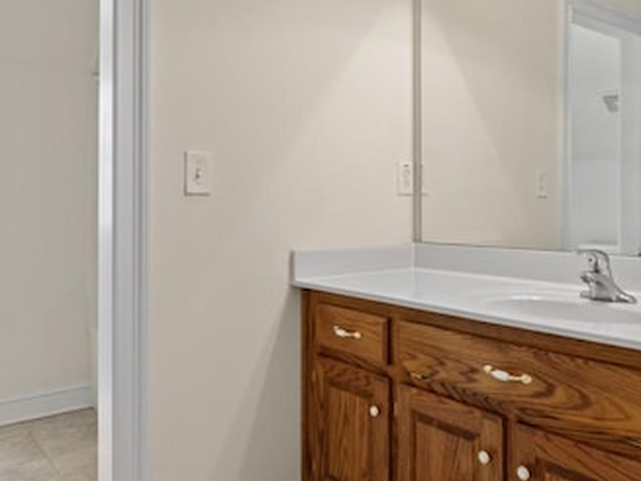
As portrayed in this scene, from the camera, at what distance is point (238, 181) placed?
179 centimetres

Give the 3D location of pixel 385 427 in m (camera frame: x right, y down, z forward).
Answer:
(0.18, 0.51, 1.64)

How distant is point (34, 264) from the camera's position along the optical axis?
303 cm

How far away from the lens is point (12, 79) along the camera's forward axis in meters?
2.91

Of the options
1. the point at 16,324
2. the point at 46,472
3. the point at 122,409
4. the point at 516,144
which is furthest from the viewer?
the point at 16,324

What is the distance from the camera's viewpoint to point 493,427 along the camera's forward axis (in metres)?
1.35

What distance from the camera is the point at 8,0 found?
2.72 m

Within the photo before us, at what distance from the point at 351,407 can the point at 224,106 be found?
963 millimetres

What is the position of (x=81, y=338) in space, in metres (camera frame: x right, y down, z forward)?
(-1.27, 0.52, 3.18)

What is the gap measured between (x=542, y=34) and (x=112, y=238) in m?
1.47

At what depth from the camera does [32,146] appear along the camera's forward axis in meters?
3.01

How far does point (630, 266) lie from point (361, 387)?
2.74 feet

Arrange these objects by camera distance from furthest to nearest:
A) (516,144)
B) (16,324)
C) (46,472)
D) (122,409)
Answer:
(16,324), (46,472), (516,144), (122,409)

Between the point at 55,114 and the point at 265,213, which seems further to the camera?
the point at 55,114

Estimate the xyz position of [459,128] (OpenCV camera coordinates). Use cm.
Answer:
(50, -40, 215)

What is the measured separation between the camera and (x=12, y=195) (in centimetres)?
297

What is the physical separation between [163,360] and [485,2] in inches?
62.1

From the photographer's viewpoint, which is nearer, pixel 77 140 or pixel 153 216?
pixel 153 216

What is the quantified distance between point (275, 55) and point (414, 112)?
64 cm

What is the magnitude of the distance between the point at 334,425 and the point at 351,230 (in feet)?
2.13

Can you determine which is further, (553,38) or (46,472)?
(46,472)

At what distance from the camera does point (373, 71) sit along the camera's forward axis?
2.13 meters

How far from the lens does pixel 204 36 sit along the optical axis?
5.65ft
